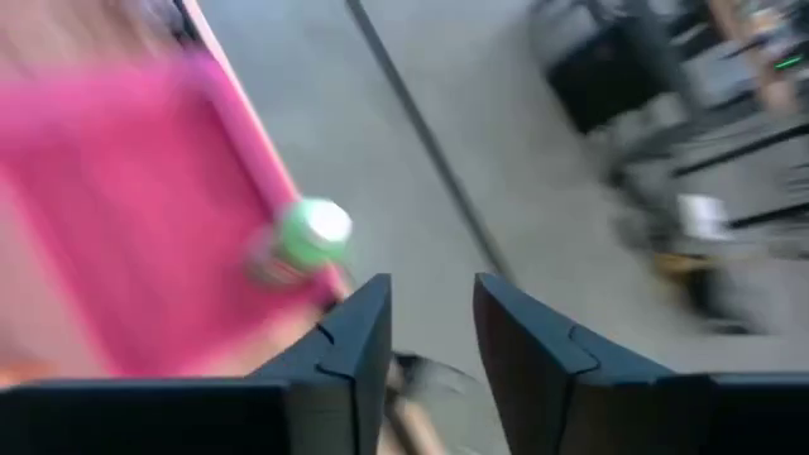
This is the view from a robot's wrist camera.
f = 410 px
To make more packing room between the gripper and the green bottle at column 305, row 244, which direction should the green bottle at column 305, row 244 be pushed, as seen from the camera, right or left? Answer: Left.
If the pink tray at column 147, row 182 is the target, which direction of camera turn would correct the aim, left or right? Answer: Left.
